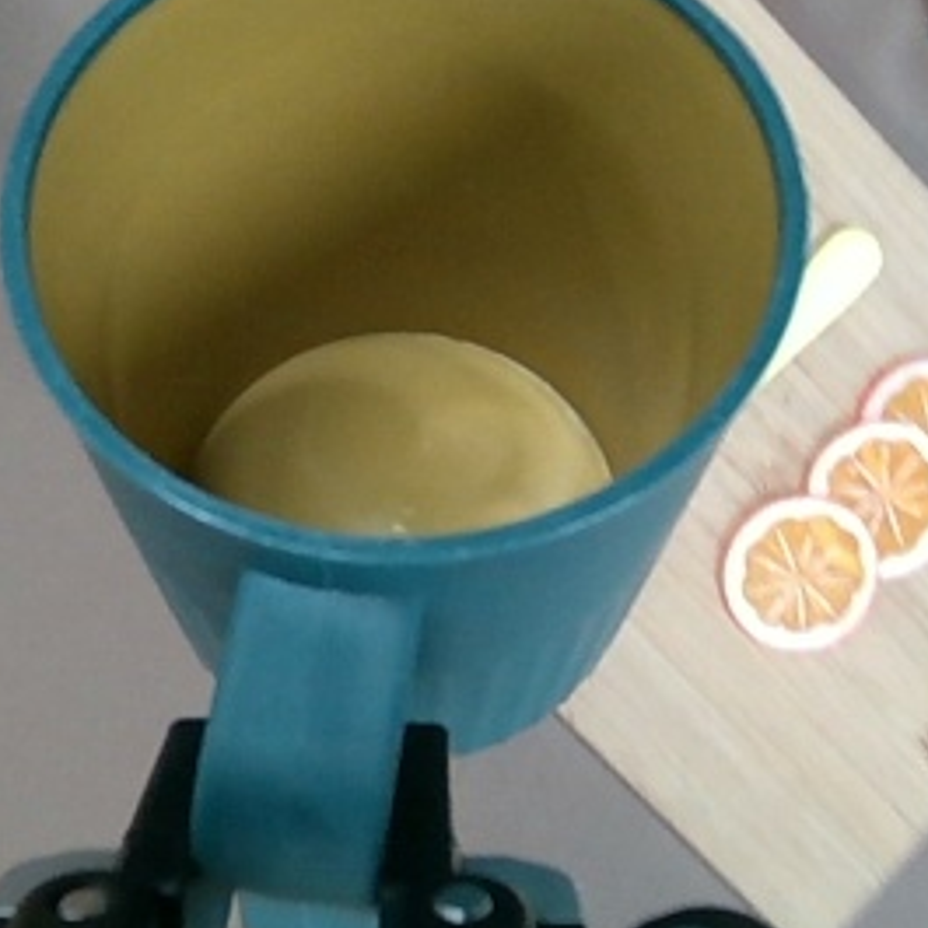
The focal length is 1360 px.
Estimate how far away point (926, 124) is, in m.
0.530
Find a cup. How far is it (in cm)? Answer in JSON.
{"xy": [383, 134], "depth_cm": 18.5}
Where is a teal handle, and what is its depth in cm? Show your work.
Location: (320, 660)
Edge pixels: (274, 897), (330, 594)
Size in pixels = sqrt((330 - 274)^2 + (897 - 594)^2) = 308 px
Physical size: about 2.8 cm
Distance = focal length * physical size / size in pixels = 1360 * 2.8 / 308 = 12.4 cm
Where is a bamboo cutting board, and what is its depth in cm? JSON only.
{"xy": [803, 765], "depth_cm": 50.4}
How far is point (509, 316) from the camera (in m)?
0.216
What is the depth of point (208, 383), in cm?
21.5
